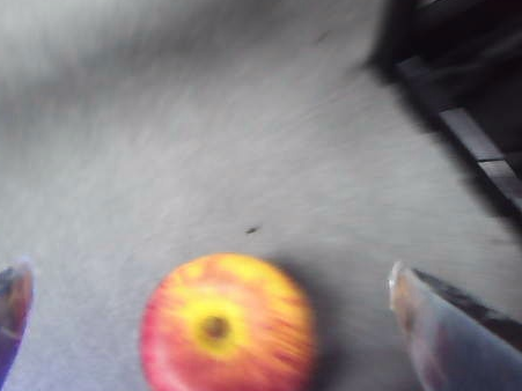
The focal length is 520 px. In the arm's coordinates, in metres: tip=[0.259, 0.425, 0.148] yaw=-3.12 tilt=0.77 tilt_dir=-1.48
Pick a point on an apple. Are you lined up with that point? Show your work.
Apple: pixel (229, 336)
Spot straight below the gripper: (227, 324)
Offset right in the picture ~ 0.001 m
Offset up in the picture ~ -0.004 m
Picture right, in the arm's axes = (cos(yaw), sin(yaw)) = (cos(-3.12), sin(-3.12)) = (-1.000, -0.022)
Picture up, in the arm's axes = (-sin(yaw), cos(yaw)) = (0.022, -1.000)
Move = offset right * picture right + offset up * picture up = 0.001 * (-1.000, -0.022) + (-0.004) * (0.022, -1.000) = (-0.001, 0.004) m
Target = tip + move = (0.259, 0.425) + (-0.001, 0.004) = (0.258, 0.429) m
Distance to move = sqrt((-0.001)**2 + 0.004**2) = 0.004 m
Lined up (within 0.02 m)? 0.004 < 0.02, so yes
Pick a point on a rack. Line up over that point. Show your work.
Rack: pixel (498, 74)
Spot straight below the gripper: (227, 324)
Offset right in the picture ~ 0.132 m
Offset up in the picture ~ 0.119 m
Picture right, in the arm's axes = (cos(yaw), sin(yaw)) = (cos(-3.12), sin(-3.12)) = (-1.000, -0.022)
Picture up, in the arm's axes = (-sin(yaw), cos(yaw)) = (0.022, -1.000)
Move = offset right * picture right + offset up * picture up = 0.132 * (-1.000, -0.022) + 0.119 * (0.022, -1.000) = (-0.129, -0.122) m
Target = tip + move = (0.259, 0.425) + (-0.129, -0.122) = (0.130, 0.303) m
Distance to move = sqrt((-0.129)**2 + (-0.122)**2) = 0.178 m
Lined up before moving (within 0.02 m)? 0.178 >= 0.02, so no
